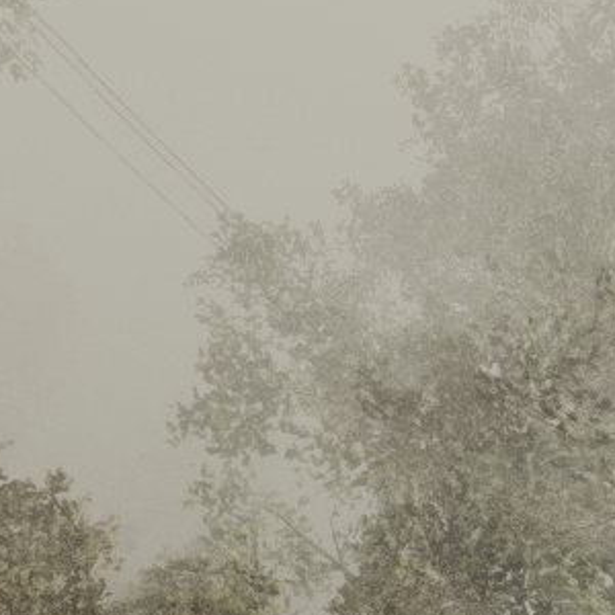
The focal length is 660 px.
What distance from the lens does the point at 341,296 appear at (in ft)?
49.2

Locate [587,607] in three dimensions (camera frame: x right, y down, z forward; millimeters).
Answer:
(3062, 3276, 6408)

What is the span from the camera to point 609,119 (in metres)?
13.0

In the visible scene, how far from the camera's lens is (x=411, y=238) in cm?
1700

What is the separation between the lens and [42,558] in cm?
881

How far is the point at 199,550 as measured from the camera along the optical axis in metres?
20.4

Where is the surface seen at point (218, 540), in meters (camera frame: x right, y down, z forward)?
(-1.14, 3.09, 8.44)

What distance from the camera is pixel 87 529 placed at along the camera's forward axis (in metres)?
8.98

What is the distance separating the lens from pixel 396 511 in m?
7.81

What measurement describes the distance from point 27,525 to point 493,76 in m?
11.4

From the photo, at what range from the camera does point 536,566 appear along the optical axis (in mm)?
6525

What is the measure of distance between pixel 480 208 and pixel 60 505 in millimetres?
8378

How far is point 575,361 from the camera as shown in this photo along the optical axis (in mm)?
6039

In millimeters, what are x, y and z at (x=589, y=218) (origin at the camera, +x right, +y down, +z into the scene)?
(4268, -1295, 9709)

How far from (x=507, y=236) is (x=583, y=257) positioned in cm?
247
